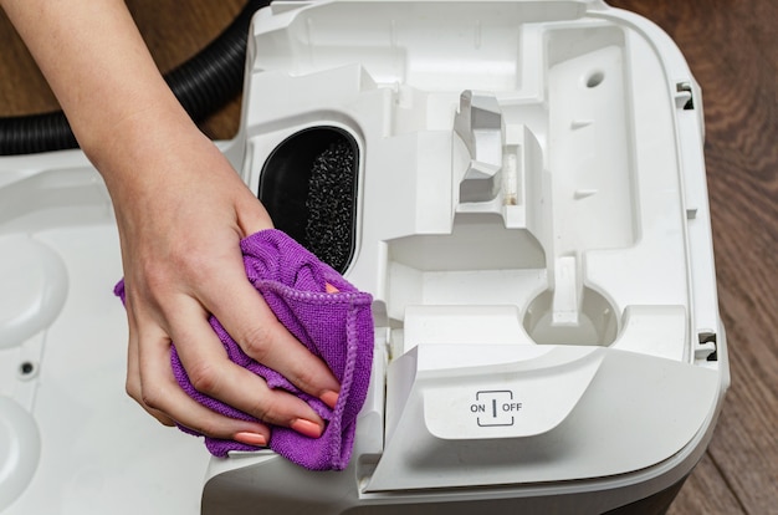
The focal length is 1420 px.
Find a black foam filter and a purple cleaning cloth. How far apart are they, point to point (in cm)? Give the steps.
Black foam filter: pixel (315, 192), depth ≈ 84.2 cm
Purple cleaning cloth: pixel (316, 331), depth ≈ 67.8 cm
Gap across the image ≈ 7.5 cm
Depth gap = 84.2 − 67.8 = 16.4 cm
Distance = √(gap across the image² + depth gap²) = √(7.5² + 16.4²) = 18.0 cm
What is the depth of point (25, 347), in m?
0.960
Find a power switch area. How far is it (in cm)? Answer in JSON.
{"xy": [508, 397], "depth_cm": 71.4}
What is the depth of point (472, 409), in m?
0.713
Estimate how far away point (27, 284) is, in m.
0.974
